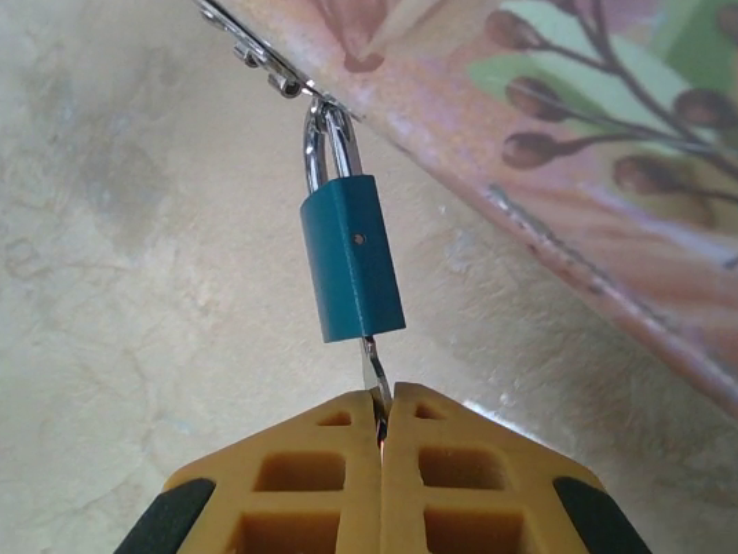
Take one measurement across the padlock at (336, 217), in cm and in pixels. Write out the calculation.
Real size: about 1.4 cm
Opposite edges: (303, 224), (380, 209)
Apparent size = sqrt((380 - 303)^2 + (224 - 209)^2) = 78 px
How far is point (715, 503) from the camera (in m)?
0.096
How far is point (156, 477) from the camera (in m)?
0.184
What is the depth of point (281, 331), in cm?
16.1
